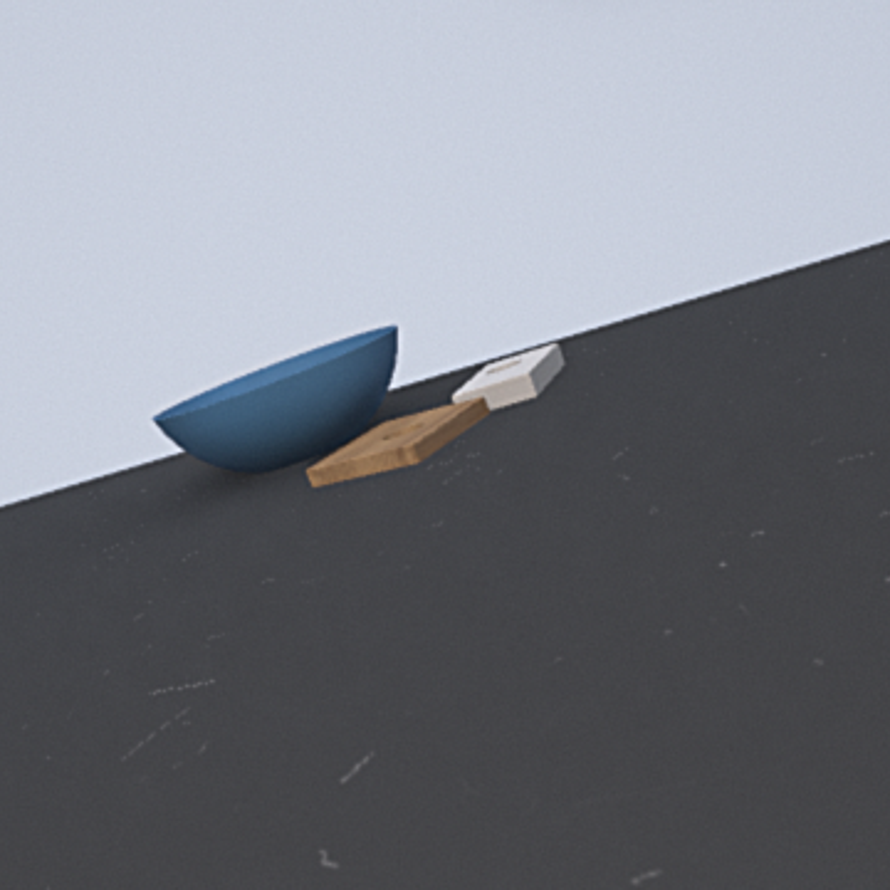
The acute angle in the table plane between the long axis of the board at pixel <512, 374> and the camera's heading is 21°.
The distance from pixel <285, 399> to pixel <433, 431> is 4.6 inches.
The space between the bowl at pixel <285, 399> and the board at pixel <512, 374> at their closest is 2.2 inches.
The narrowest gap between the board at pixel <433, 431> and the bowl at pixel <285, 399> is 1.0 inches.
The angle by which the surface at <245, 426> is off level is 61°.
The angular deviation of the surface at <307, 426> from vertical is 41°.
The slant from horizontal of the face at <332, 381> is 67°.
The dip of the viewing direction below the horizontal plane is 10°.
